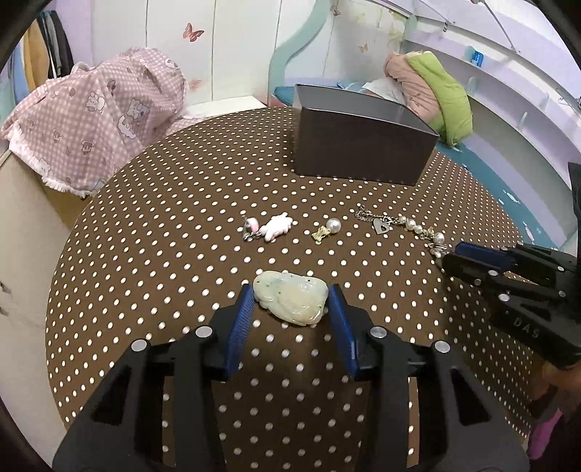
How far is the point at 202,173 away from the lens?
0.656ft

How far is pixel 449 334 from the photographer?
11.7 centimetres

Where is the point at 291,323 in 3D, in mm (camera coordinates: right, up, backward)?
(0, -52, -120)

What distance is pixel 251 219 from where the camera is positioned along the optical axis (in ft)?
0.503

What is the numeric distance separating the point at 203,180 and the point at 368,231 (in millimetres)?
152

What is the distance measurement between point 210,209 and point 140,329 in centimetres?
10.6

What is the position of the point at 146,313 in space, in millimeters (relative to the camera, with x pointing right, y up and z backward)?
(-90, -50, -111)

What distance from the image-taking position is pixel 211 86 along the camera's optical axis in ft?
3.650

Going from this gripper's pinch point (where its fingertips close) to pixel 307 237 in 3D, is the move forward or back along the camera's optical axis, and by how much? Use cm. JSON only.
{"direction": "forward", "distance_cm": 3.1}

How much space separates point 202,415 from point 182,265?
0.112m

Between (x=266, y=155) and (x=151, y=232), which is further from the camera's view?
(x=266, y=155)

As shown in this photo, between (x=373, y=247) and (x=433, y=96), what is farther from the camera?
(x=433, y=96)

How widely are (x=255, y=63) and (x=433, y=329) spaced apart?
1537 millimetres

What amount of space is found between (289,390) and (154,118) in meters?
1.021

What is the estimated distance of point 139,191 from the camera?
0.582 feet

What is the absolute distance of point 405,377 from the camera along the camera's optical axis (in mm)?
50

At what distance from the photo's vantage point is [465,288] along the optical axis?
5.63 inches

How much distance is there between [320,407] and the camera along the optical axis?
90mm

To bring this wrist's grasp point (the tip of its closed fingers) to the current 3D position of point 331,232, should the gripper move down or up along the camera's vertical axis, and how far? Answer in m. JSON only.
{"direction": "up", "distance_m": 0.036}

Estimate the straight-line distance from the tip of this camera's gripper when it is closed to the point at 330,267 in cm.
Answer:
3.4

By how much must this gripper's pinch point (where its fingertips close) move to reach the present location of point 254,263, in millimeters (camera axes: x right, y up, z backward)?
(-24, 15, -13)

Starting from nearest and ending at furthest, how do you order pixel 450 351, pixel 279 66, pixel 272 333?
pixel 450 351, pixel 272 333, pixel 279 66

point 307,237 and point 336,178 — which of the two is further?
point 336,178

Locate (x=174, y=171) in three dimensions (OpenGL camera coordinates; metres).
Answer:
(-0.119, 0.064, -0.199)

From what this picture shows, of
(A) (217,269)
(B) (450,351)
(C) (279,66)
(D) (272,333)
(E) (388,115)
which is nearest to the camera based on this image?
(B) (450,351)

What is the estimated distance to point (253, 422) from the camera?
0.081 m

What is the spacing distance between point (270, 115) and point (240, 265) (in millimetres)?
255
